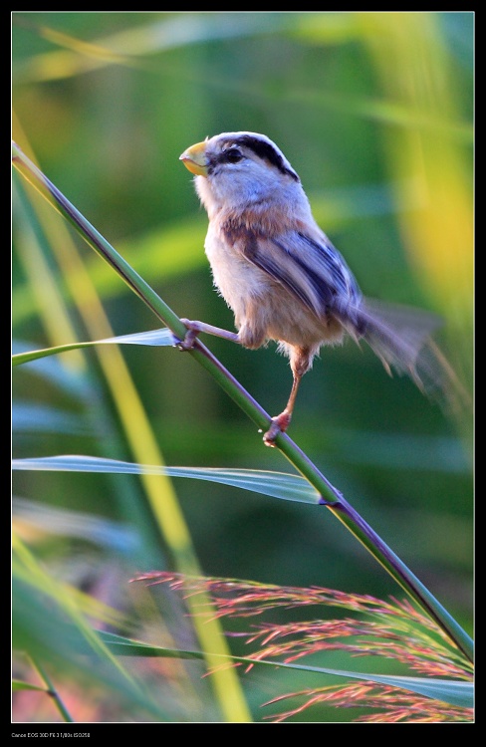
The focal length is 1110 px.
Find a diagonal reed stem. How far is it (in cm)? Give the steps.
Location: (247, 406)
Edges: (12, 151), (470, 657)
Apparent span = √((470 − 12)² + (657 − 151)²) = 682 px
Actual span ≈ 23.4 cm
Distance from the camera = focal length × actual span ÷ apparent span = 1110 × 23.4 ÷ 682 = 38.1 cm
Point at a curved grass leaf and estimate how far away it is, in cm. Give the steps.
Location: (386, 679)
Edges: (103, 640), (470, 694)
Apparent span = √((470 − 103)² + (694 − 640)²) = 371 px
Actual span ≈ 12.7 cm
Distance from the camera = focal length × actual span ÷ apparent span = 1110 × 12.7 ÷ 371 = 38.0 cm
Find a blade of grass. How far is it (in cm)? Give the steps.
Location: (150, 482)
Edges: (63, 223), (242, 721)
Apparent span = √((242 − 63)² + (721 − 223)²) = 529 px
Actual span ≈ 24.2 cm
Distance from the camera = focal length × actual span ÷ apparent span = 1110 × 24.2 ÷ 529 = 50.8 cm
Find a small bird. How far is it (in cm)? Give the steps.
Location: (291, 269)
Edges: (189, 149), (422, 388)
Apparent span = √((422 − 189)² + (388 − 149)²) = 334 px
Actual span ≈ 13.9 cm
Distance from the camera = focal length × actual span ÷ apparent span = 1110 × 13.9 ÷ 334 = 46.2 cm
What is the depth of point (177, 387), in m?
0.682
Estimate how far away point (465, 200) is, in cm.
50.4
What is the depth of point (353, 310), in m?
0.438
